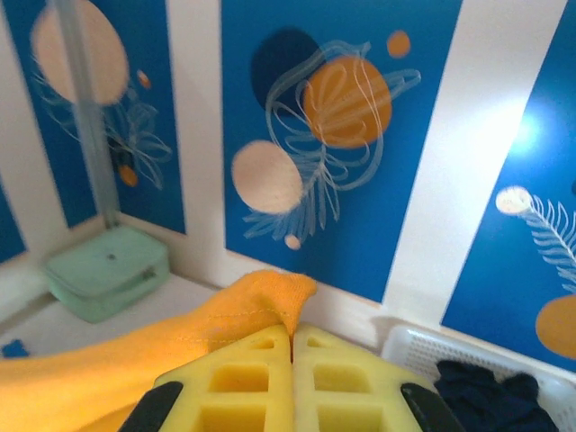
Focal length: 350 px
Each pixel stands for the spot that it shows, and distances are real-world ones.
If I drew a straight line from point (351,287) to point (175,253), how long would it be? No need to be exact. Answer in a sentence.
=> Between point (351,287) and point (175,253), the distance is 0.52 m.
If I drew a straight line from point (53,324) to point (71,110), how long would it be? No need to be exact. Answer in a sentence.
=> Between point (53,324) and point (71,110), the distance is 0.52 m.
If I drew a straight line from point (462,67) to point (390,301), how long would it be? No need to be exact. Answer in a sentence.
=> Between point (462,67) and point (390,301), the distance is 0.48 m.
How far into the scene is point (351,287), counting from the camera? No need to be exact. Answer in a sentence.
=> The camera depth at point (351,287) is 0.80 m.
